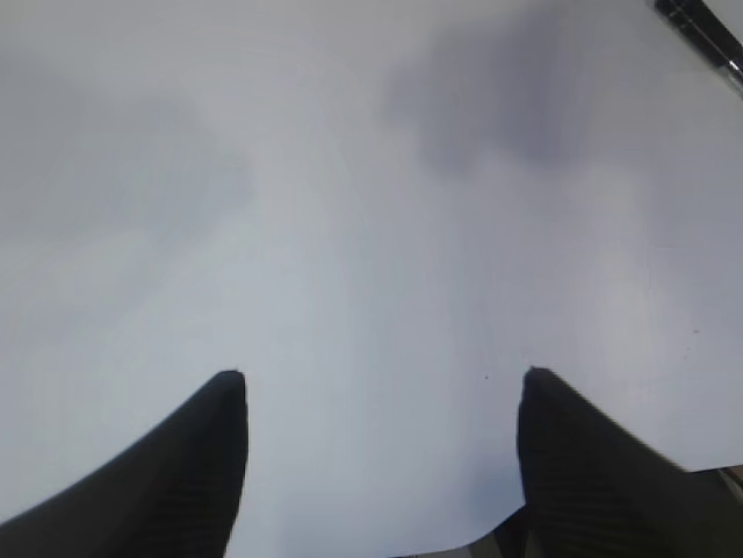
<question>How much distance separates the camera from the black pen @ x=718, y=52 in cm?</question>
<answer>26.5 centimetres</answer>
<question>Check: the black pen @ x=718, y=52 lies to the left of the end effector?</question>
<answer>no</answer>
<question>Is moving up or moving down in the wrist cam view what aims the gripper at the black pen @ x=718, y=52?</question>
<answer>up</answer>
